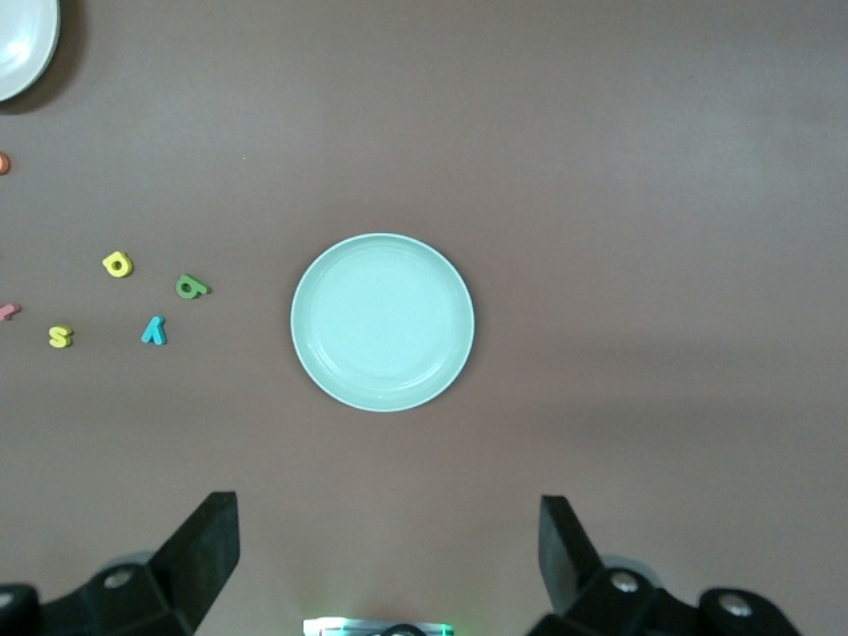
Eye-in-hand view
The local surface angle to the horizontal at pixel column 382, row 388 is 24 deg.
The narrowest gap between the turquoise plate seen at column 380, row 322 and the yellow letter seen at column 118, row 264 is 7 in.
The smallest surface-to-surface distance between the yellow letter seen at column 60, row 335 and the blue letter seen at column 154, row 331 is 3 in.
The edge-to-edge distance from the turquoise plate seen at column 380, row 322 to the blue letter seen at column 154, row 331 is 6 in.
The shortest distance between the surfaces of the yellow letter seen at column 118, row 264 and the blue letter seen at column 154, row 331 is 2 in.
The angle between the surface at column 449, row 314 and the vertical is 70 deg.
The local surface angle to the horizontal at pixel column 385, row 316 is 1 deg.
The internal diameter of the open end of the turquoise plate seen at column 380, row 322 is 7 in.
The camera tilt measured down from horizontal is 79 deg.
